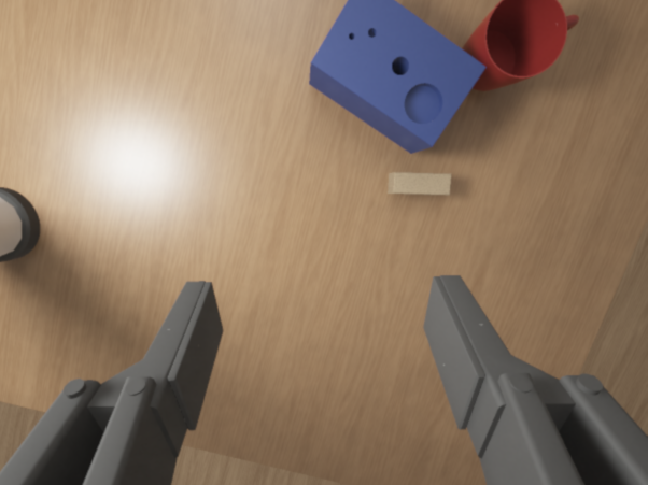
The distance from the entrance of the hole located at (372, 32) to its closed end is 0.7 centimeters.
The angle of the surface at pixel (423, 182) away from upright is 90 deg.
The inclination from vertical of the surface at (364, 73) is 90 deg.
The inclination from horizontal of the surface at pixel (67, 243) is 0 deg.
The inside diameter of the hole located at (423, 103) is 3.8 centimeters.
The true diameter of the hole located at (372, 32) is 0.8 centimeters.
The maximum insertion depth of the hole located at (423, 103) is 0.9 centimeters.
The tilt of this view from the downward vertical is 9 deg.
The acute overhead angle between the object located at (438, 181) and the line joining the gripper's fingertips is 3 deg.
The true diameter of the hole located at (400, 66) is 1.7 centimeters.
